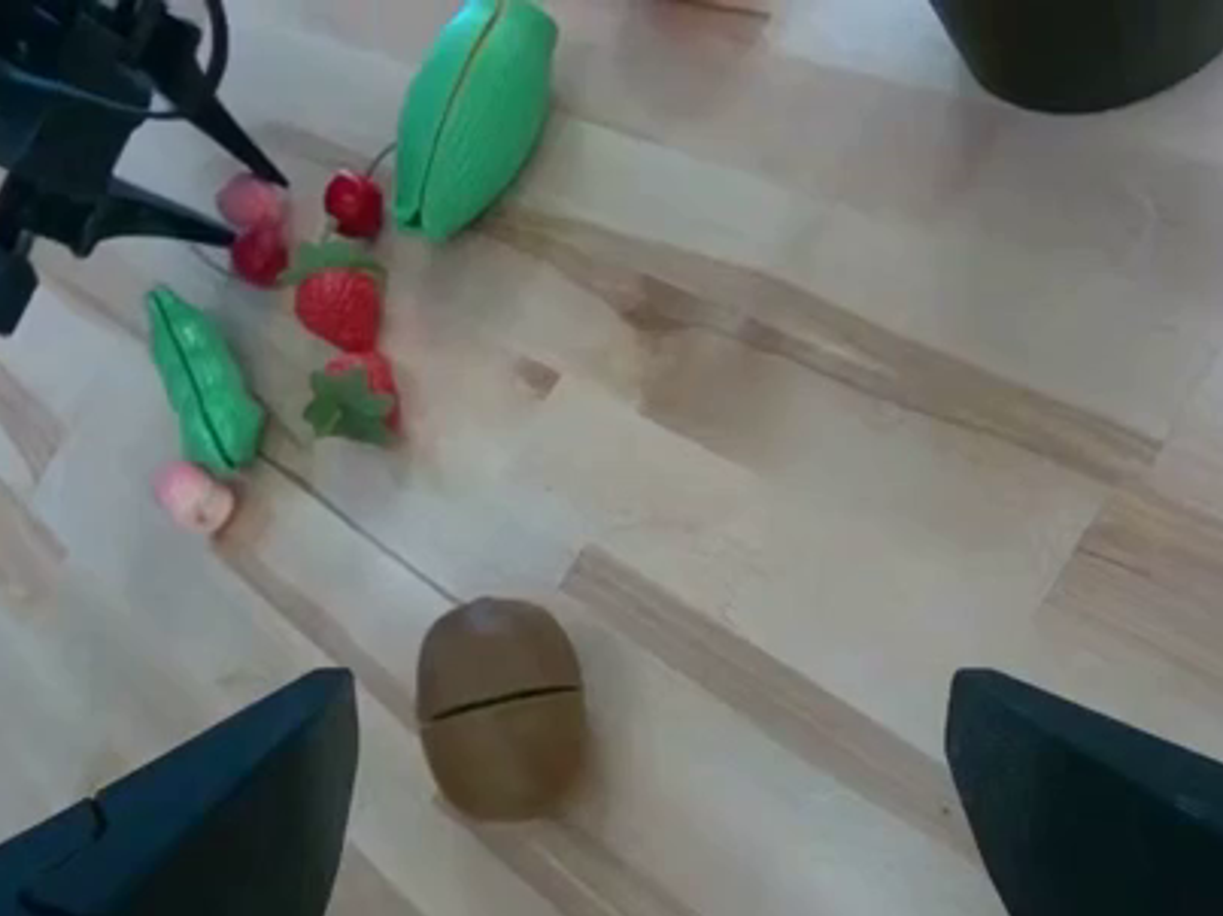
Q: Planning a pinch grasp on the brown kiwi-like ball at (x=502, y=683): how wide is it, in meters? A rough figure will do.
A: 0.05
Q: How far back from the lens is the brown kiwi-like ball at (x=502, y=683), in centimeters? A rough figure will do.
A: 28
